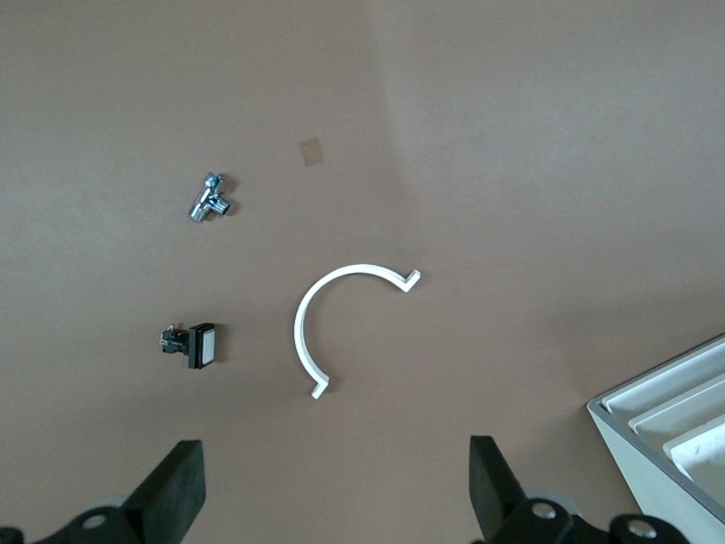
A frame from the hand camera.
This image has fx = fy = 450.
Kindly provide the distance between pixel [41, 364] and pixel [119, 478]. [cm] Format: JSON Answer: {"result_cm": 17.6}
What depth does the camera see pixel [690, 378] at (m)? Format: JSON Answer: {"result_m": 0.525}
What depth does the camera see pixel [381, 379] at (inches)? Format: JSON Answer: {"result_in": 22.1}
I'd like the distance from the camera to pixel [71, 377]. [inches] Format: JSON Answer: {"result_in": 22.3}
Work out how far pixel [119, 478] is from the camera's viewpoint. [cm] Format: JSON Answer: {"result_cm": 58.1}
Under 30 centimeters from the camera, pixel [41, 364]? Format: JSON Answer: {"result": false}
